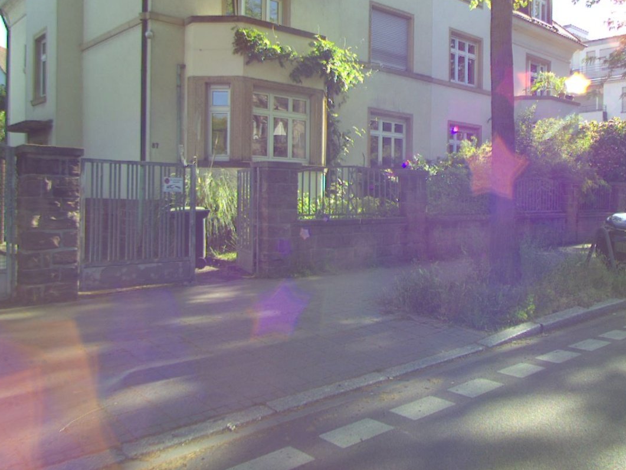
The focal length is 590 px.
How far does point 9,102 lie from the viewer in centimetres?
2234

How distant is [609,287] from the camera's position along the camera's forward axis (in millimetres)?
8637

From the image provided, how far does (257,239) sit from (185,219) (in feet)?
4.61

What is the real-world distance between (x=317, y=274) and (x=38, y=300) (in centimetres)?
406

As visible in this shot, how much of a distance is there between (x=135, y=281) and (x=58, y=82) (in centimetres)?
1015

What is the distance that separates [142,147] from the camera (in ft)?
43.6

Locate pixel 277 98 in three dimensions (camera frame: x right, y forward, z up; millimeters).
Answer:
(-963, 15776, 3569)

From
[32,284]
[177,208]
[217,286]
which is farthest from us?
[177,208]

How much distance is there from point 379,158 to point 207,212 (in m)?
8.69

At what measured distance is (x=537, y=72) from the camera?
24117mm

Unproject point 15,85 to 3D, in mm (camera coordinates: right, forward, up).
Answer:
(-10780, 21654, 5241)

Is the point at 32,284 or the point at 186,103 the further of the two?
the point at 186,103

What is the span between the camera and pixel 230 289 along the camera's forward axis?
26.4 ft

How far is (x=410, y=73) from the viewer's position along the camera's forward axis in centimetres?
1871

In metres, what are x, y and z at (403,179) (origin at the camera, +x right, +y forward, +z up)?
(1.80, 11.45, 1.07)

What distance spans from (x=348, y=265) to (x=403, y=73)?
32.9 ft

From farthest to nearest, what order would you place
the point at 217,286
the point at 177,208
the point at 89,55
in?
1. the point at 89,55
2. the point at 177,208
3. the point at 217,286

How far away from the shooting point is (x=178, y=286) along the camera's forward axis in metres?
8.37

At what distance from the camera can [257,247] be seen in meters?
9.54

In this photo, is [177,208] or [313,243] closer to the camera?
[313,243]

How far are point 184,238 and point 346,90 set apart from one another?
9.78 m

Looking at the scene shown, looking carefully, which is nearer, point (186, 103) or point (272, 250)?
point (272, 250)

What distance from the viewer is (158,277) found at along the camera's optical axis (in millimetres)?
8362
